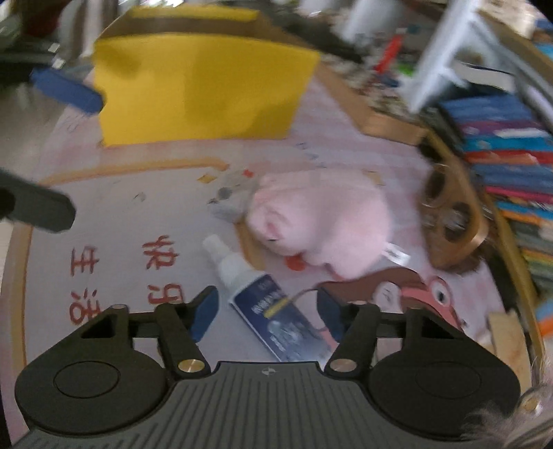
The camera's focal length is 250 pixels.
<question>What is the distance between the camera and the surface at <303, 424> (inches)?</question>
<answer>1.5</answer>
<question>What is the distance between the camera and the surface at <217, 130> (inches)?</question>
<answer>10.3</answer>
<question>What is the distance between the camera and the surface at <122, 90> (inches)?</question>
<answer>7.1</answer>
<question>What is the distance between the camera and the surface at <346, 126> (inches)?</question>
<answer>14.6</answer>
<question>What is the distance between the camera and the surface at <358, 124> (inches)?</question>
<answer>14.6</answer>
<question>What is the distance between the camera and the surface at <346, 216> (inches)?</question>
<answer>6.4</answer>
